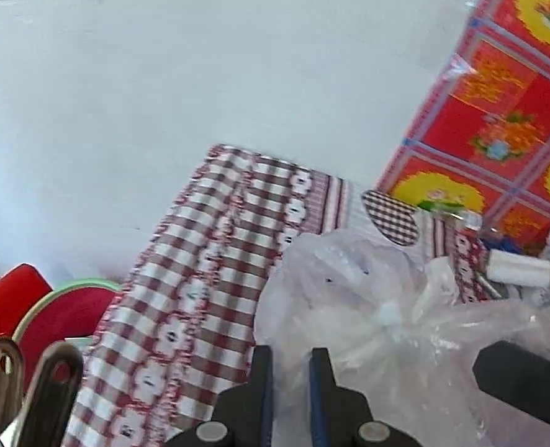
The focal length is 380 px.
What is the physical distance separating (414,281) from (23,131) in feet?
1.842

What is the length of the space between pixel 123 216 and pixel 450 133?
0.467 m

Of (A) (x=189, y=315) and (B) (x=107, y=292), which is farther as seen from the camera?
(B) (x=107, y=292)

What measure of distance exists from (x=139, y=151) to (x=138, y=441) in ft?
1.157

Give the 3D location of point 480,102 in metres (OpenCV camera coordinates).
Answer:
(0.193, -0.119, 0.311)

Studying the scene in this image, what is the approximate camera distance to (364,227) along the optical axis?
1.261ft

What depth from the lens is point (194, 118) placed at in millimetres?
410

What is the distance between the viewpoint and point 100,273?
703 mm

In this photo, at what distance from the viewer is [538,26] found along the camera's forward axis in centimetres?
23.7

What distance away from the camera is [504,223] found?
41.5 cm

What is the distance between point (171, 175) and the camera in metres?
0.479

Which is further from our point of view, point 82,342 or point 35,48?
point 82,342

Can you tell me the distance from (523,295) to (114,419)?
425mm

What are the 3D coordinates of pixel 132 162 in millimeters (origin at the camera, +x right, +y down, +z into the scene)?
(-188, -83, 476)

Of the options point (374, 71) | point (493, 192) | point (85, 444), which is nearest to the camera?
point (85, 444)

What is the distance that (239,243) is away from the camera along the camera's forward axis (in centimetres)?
33.5

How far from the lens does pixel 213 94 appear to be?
384 millimetres

